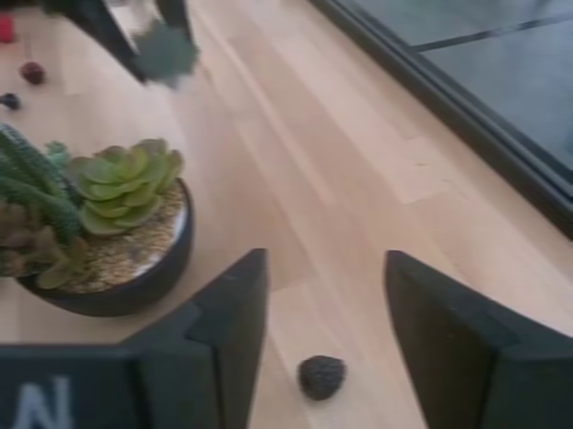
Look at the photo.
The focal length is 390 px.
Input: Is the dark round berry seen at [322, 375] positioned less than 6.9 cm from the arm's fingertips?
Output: no
